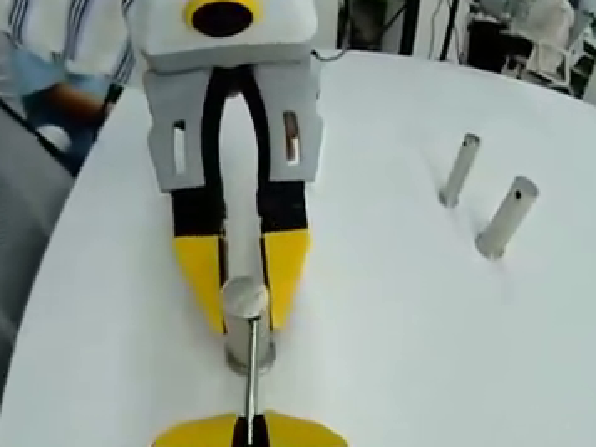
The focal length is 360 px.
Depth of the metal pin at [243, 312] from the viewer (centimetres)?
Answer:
Around 12.6 centimetres.
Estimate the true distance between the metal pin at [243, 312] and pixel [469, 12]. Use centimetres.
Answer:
Around 215.1 centimetres.
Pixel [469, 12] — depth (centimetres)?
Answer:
Around 156.4 centimetres.
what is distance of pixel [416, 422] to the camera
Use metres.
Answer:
Around 0.158 metres.
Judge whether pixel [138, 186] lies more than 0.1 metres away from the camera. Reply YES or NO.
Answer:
YES.
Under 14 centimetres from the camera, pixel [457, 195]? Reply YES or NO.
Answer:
NO.
